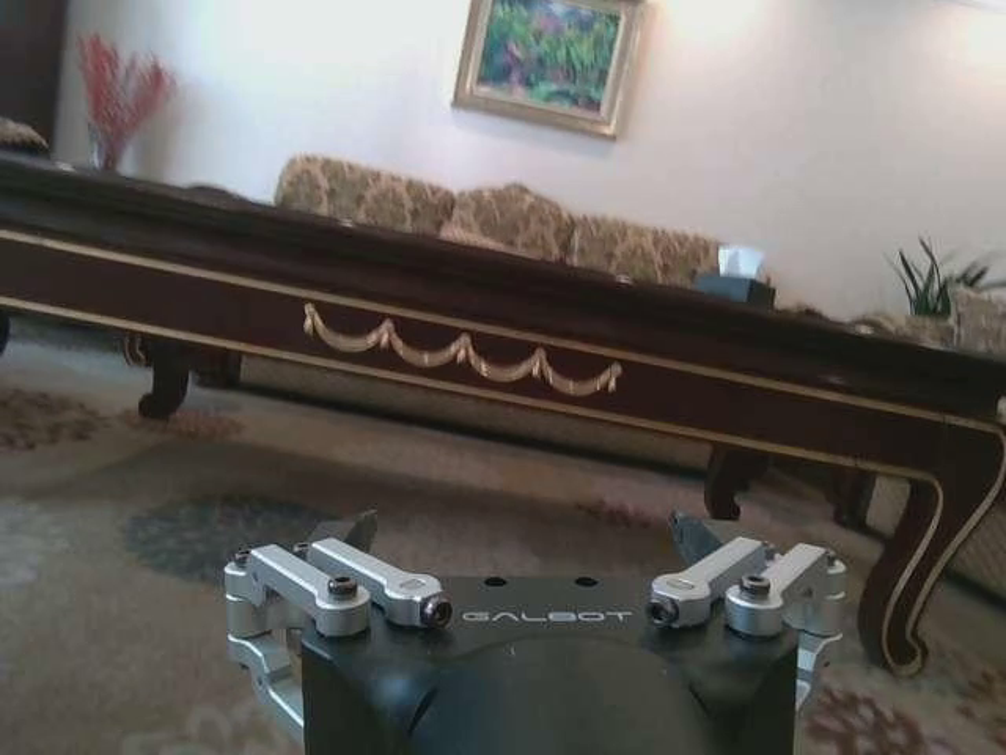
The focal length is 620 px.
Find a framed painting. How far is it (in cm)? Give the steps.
Position in the image: (546, 62)
Edge pixels: (466, 36), (631, 70)
Apparent size = sqrt((631 - 466)^2 + (70 - 36)^2) = 168 px
Actual size ≈ 79.9 cm
Distance from the camera = focal length * actual size / apparent size = 620 * 79.9 / 168 = 294.9 cm
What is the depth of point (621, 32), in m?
2.901
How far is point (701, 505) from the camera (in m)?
1.810
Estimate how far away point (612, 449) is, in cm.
216.4
